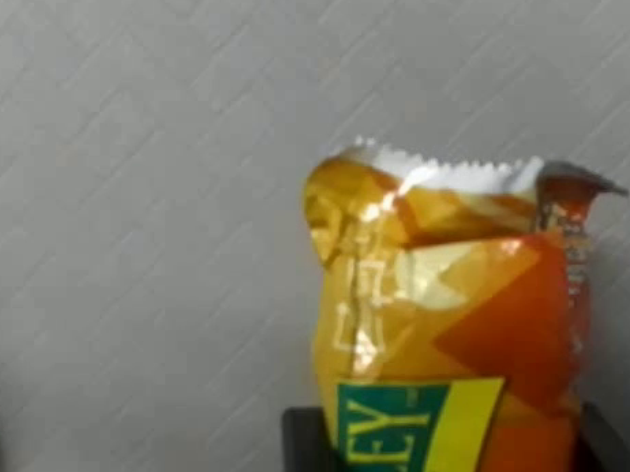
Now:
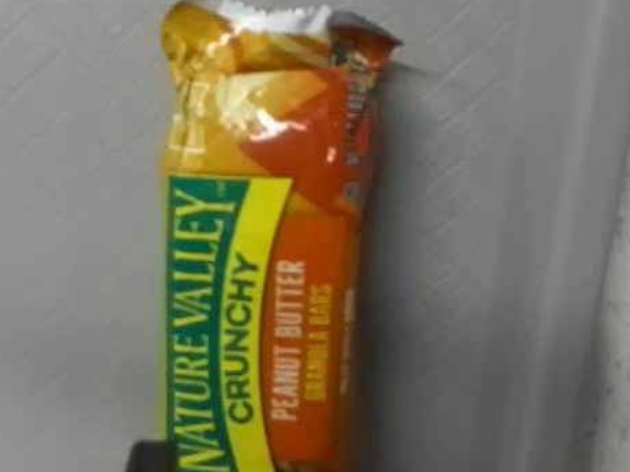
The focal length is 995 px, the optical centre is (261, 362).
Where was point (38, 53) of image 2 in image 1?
[131, 138]
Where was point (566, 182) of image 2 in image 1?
out of view
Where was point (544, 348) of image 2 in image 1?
out of view
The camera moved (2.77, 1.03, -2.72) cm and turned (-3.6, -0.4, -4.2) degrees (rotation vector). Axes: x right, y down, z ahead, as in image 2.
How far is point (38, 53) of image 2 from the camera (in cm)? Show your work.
In image 1: (131, 138)
Lens distortion: small
Without the rotation = (131, 138) rotated by (3.6, 0.4, 4.2) degrees = (155, 63)
Parallax in x = 155 - 38 = 117 px
Pixels from centre = 155 - 261 = -106 px
Depth = (focal length · move right - pixels from centre · move ahead) / parallax = (995 · 2.77 - (-106) · (-2.72)) / 117 = (2756.15 - 288.32) / 117 = 2467.83 / 117 = 21.1 cm
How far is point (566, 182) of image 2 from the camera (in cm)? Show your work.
In image 1: out of view, so can't triangulate
Depth ≈ 20.1 cm
